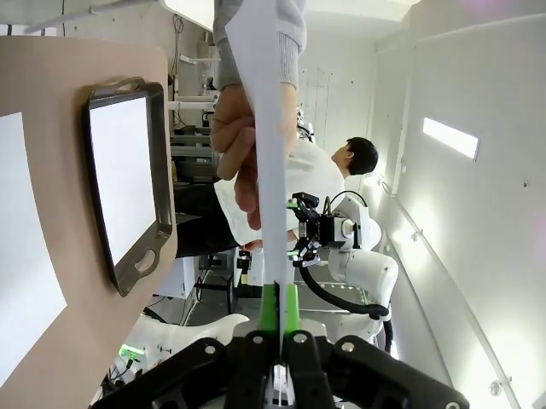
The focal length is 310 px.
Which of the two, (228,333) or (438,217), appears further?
(438,217)

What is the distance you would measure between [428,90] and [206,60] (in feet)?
8.542

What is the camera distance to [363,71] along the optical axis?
4.813 metres

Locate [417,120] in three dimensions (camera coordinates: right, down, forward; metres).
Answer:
(1.732, -1.007, 3.265)

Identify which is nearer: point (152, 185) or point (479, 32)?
point (152, 185)

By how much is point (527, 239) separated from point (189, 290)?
8.153ft

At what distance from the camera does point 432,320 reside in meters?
2.592

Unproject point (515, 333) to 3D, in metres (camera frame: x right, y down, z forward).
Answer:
(1.590, 0.833, 1.413)

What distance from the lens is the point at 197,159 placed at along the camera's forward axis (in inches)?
101.04

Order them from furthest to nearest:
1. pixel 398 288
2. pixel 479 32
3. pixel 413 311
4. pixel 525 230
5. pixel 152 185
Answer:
pixel 398 288, pixel 413 311, pixel 479 32, pixel 525 230, pixel 152 185

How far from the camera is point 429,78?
2869mm

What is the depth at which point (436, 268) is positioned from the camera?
266.8cm

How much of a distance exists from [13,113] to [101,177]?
0.731 feet

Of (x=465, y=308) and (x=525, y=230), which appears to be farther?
(x=465, y=308)

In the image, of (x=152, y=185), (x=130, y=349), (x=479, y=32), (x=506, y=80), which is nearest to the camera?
(x=152, y=185)

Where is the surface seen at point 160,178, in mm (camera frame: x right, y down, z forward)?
(-266, -65, 709)

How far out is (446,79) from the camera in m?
2.510

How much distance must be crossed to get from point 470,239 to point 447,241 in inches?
15.07

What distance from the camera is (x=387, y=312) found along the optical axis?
0.695 metres

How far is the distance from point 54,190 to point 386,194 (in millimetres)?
4517

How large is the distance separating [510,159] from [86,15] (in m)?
2.536

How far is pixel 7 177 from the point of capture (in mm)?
269

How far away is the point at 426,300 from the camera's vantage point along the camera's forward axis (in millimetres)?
2770
